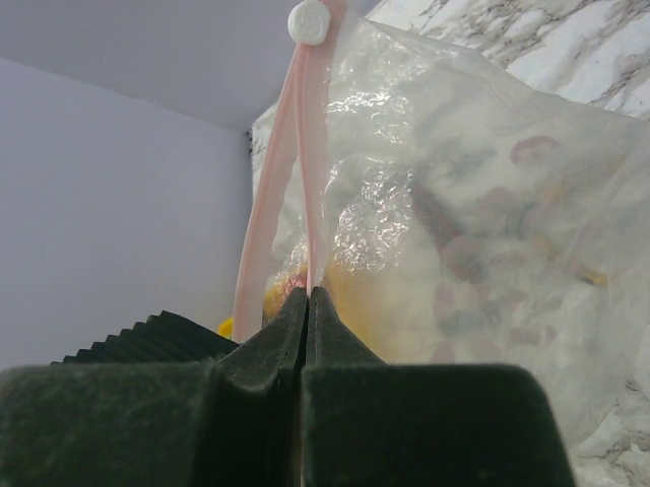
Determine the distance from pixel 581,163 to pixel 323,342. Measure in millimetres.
approx. 392 millimetres
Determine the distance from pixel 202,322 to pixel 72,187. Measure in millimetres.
approx. 346 millimetres
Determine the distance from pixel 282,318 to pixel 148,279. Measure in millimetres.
approx. 729 millimetres
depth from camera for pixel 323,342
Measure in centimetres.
approx. 9.3 centimetres
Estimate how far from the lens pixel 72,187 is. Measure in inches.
approx. 28.2 inches
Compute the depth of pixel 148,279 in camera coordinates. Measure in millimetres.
approx. 759 millimetres
